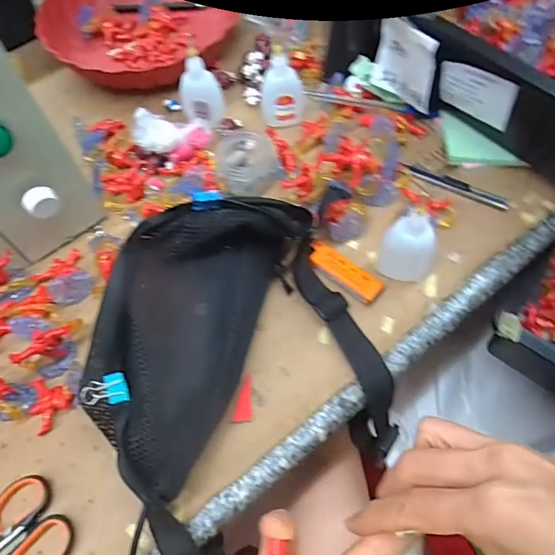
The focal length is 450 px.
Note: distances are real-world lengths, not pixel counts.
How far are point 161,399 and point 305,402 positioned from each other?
122 millimetres

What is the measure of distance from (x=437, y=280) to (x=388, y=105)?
0.225 m

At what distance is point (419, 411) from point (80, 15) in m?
0.683

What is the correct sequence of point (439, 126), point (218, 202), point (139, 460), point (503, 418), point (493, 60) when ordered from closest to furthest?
point (139, 460) → point (218, 202) → point (493, 60) → point (439, 126) → point (503, 418)

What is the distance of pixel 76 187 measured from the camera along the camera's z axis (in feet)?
1.384

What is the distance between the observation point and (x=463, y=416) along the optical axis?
0.597 m

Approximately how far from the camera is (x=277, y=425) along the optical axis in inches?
14.15

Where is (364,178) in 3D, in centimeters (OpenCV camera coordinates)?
(8.3, -9.4, 43.1)

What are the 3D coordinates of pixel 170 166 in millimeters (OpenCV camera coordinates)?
(-116, -119, 489)

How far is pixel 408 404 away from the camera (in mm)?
603

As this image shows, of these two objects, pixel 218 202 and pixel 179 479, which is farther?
pixel 218 202

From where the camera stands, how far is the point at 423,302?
0.401 meters

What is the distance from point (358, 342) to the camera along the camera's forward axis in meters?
0.386

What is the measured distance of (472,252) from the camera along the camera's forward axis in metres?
0.423

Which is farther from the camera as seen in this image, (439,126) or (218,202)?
(439,126)

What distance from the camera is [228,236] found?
1.154 ft

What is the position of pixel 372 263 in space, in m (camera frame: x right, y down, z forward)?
(0.088, -0.013, 0.420)

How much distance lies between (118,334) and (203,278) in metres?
0.073

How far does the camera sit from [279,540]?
0.194 m

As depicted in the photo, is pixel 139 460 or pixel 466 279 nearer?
pixel 139 460

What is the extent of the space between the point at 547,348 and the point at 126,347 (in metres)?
0.381

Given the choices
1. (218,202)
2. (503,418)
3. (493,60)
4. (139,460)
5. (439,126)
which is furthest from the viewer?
(503,418)

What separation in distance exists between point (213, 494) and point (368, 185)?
30.0 cm
